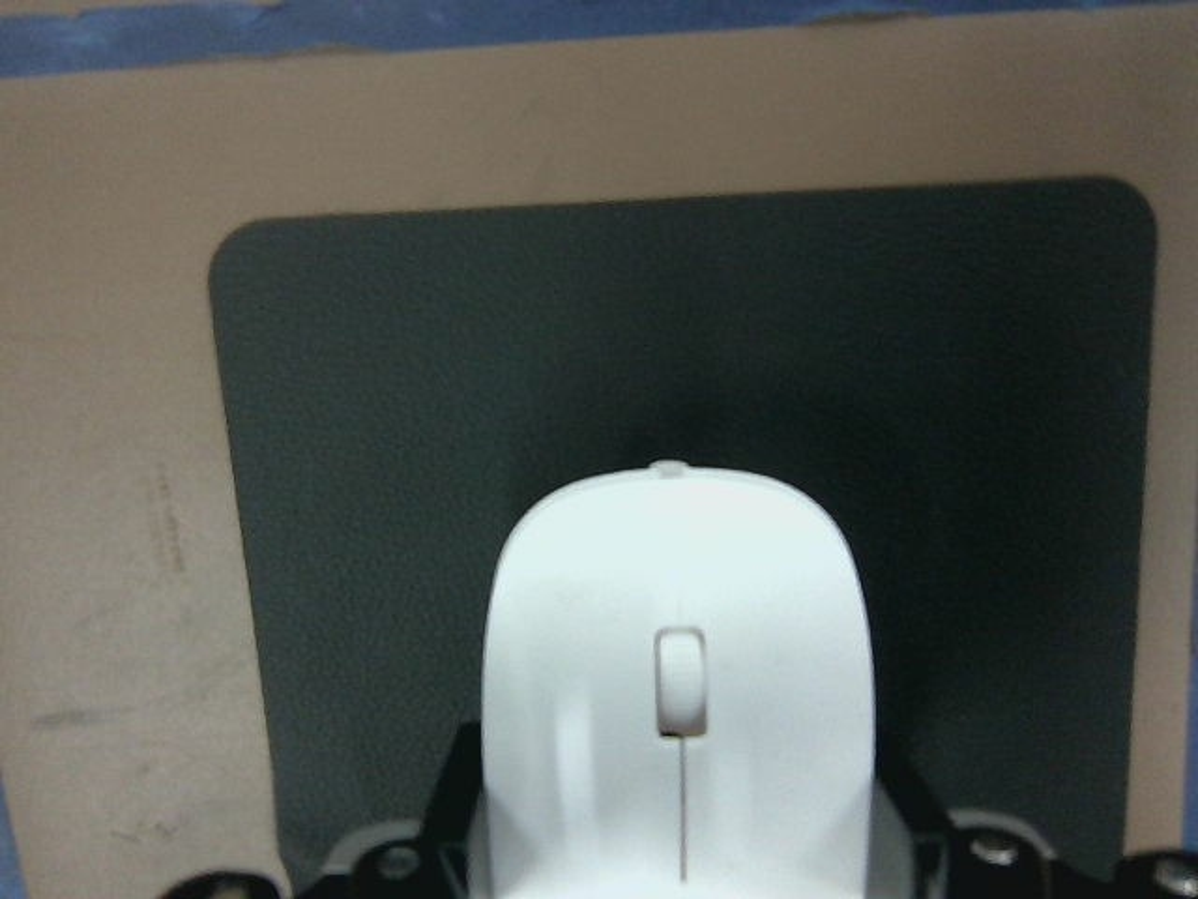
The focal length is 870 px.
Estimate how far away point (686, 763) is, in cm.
12.7
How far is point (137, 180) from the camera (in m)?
0.148
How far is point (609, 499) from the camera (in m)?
0.125
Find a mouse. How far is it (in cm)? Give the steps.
Pixel: (680, 665)
Opposite edges: (483, 679), (871, 679)
Span in the image = 871 - 483 = 388 px
Actual span ≈ 5.7 cm
Distance from the camera = focal length × actual span / span in the image = 870 × 5.7 / 388 = 12.8 cm
